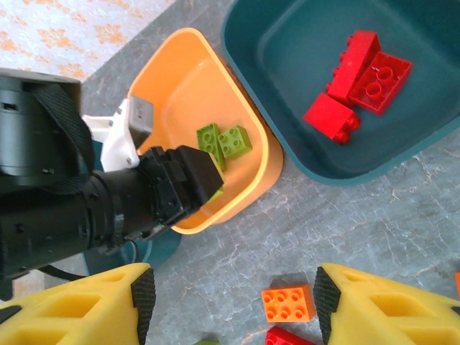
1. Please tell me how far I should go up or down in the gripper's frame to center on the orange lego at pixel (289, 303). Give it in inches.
6.9 in down
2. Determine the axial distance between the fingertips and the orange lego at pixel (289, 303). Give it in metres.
0.128 m
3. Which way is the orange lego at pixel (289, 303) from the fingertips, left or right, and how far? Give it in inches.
2.2 in to the right
